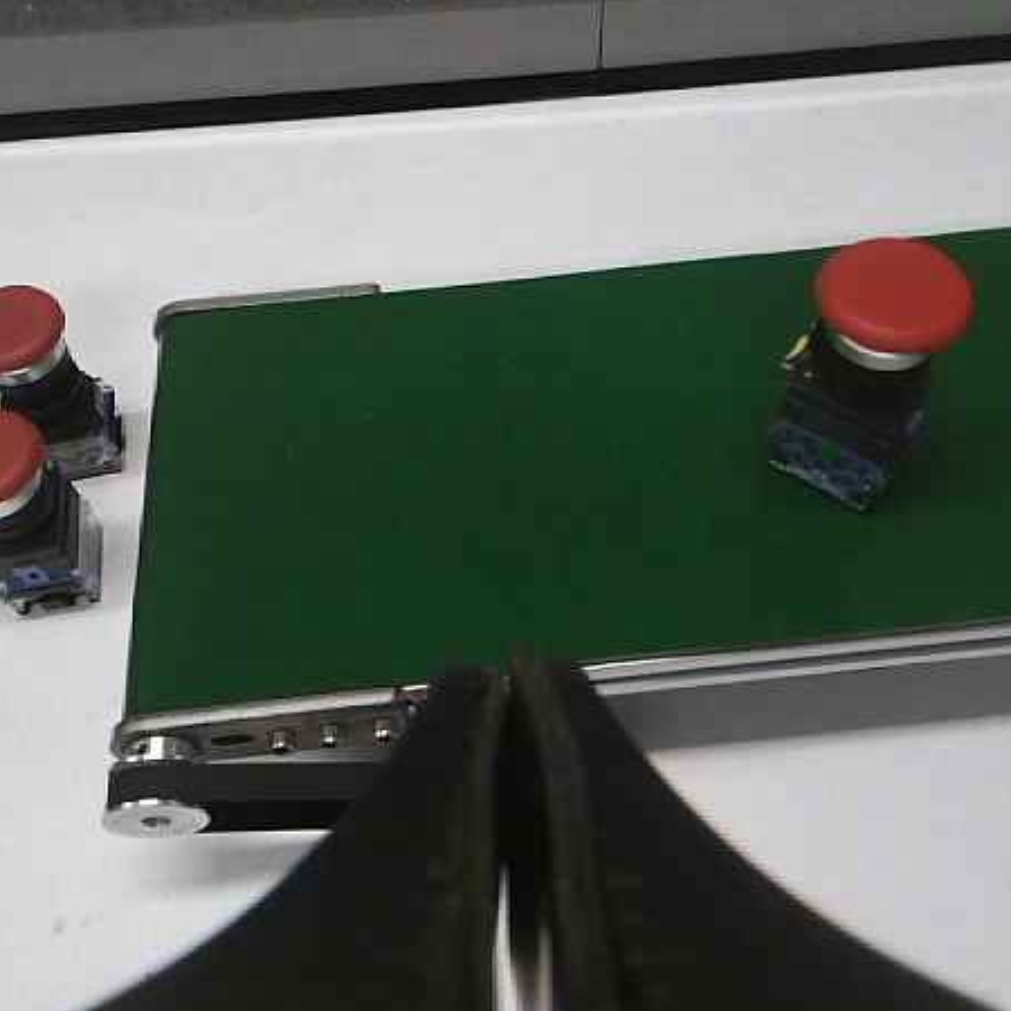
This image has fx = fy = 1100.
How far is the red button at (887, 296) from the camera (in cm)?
27.3
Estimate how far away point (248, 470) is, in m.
0.349
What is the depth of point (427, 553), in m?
0.330
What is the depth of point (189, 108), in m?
0.547
